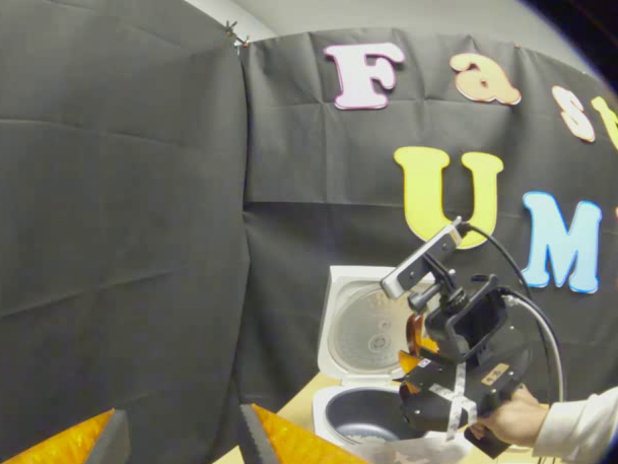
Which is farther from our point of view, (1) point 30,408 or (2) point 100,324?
(2) point 100,324

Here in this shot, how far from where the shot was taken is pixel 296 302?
1.129 metres

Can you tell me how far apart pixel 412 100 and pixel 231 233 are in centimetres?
87.8

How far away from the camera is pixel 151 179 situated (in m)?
0.771

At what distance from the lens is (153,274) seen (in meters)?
0.772

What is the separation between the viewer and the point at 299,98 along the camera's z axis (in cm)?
120.6

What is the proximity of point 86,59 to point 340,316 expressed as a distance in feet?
2.873

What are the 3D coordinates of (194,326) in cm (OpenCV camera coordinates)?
(-34.6, 33.4, 91.7)

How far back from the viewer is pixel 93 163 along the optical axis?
0.593 m

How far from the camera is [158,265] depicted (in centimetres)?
79.1

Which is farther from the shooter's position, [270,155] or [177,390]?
[270,155]

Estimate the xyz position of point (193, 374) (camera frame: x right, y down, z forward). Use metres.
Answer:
(-0.347, 0.522, 0.901)

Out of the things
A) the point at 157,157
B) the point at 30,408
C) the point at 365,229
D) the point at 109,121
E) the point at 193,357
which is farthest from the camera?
the point at 365,229

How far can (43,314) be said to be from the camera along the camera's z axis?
459 millimetres

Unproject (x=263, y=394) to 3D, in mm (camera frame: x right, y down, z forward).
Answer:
(-139, 738, 1158)

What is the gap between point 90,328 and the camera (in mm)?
574

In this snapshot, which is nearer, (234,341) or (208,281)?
(208,281)

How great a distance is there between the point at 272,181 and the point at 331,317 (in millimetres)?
733

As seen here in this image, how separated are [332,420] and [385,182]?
81.7 centimetres

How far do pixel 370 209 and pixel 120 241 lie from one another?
778 millimetres

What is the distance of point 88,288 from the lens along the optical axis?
577 millimetres

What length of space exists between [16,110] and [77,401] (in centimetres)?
77.3

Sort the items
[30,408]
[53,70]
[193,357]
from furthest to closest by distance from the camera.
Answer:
[193,357] → [53,70] → [30,408]
